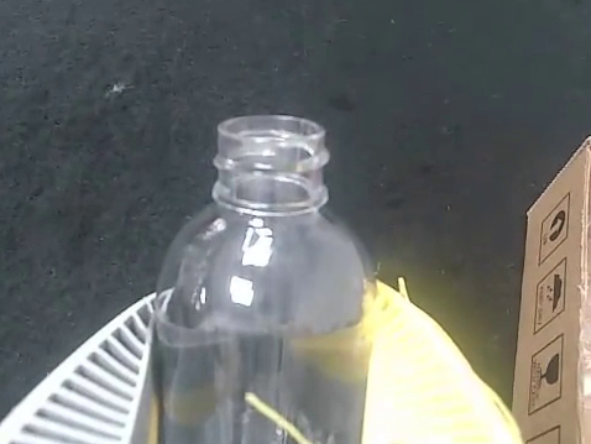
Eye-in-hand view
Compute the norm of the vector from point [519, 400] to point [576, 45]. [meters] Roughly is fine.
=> about 0.24 meters
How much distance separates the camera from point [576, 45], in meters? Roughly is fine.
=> about 0.35 meters
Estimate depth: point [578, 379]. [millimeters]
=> about 182 millimeters
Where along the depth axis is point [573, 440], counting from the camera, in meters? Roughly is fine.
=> about 0.17 meters
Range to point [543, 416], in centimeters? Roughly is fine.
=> about 19 centimeters
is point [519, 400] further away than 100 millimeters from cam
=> yep
